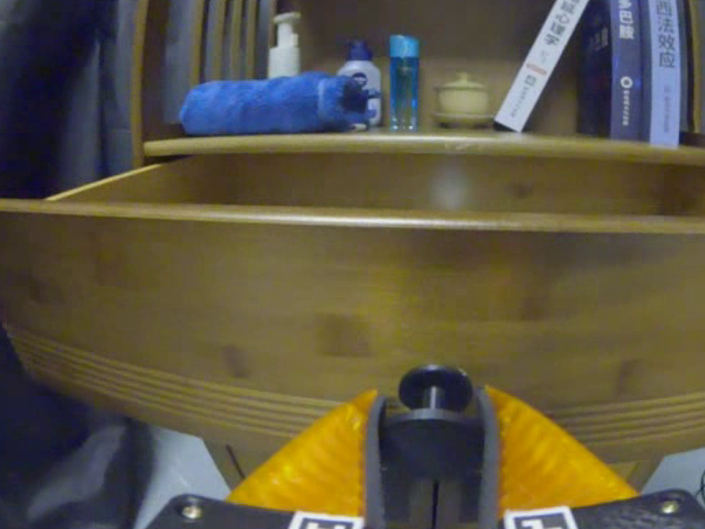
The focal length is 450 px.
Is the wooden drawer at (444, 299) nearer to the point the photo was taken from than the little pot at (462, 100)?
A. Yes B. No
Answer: A.
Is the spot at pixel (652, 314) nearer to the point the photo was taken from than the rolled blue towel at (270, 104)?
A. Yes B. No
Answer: A.
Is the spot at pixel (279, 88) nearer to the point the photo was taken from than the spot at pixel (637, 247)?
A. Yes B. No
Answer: B.
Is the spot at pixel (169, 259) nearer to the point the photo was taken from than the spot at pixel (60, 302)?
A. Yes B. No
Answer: A.
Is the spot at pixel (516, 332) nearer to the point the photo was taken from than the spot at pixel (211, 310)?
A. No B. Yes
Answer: B.
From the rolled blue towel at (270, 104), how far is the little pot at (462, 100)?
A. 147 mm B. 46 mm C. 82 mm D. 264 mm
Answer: D.
